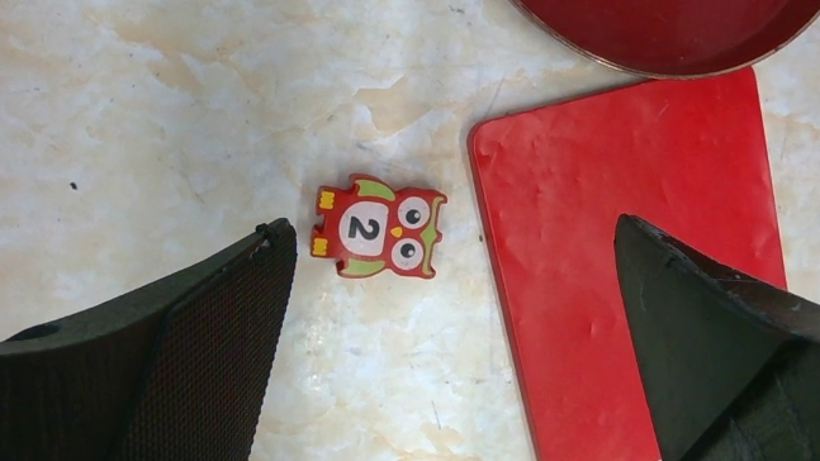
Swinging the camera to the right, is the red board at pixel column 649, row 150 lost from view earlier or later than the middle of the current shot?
Later.
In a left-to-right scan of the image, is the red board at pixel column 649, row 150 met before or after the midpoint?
After.
